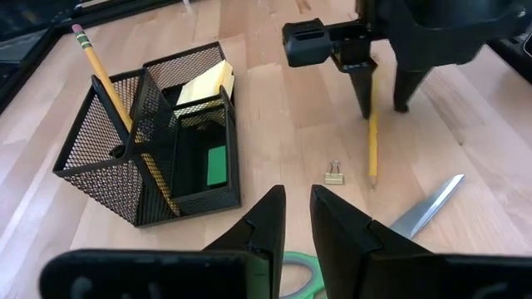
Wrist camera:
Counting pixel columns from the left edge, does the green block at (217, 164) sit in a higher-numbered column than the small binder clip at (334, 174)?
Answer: no
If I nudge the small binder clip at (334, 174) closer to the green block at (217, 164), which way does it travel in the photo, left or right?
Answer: left
